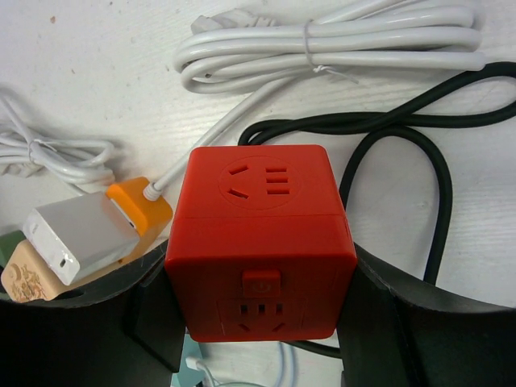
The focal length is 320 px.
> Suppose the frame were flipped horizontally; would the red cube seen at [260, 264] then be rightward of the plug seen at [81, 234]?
No.
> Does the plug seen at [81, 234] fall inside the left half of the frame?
Yes.
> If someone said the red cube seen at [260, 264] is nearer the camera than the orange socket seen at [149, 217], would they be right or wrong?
Right.
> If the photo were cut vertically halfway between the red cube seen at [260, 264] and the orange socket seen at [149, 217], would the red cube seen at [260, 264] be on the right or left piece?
Right.
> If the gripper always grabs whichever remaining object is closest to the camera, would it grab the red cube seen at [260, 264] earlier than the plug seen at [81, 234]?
Yes.
